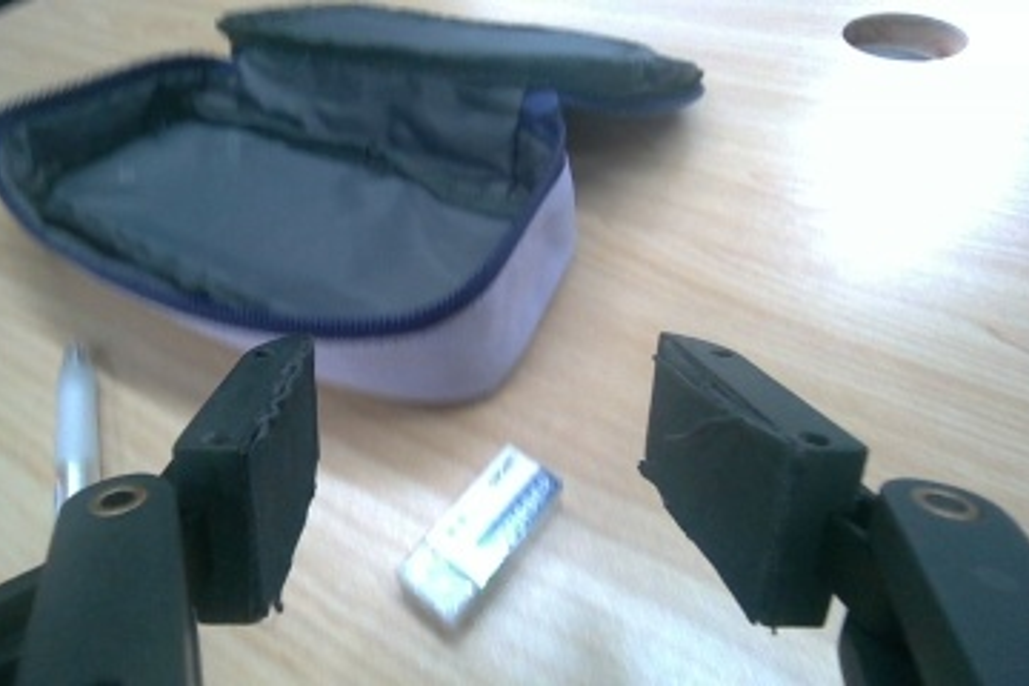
If the eraser at <475, 538> and the white pen at <75, 458> swapped places, would the eraser at <475, 538> end up farther left in the picture?

yes

Does nudging the white pen at <75, 458> on its right side, as the camera sees it, move it farther or closer, relative to the eraser at <475, 538>?

farther

